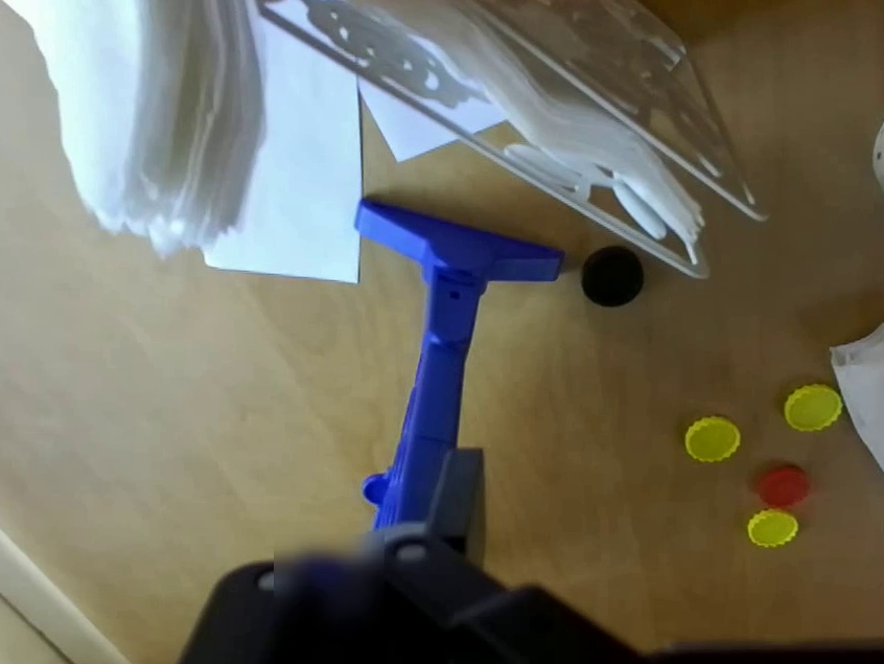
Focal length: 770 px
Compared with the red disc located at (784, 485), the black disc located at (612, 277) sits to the left in the photo.
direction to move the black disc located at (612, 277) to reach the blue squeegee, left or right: left
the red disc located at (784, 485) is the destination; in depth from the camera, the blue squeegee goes farther
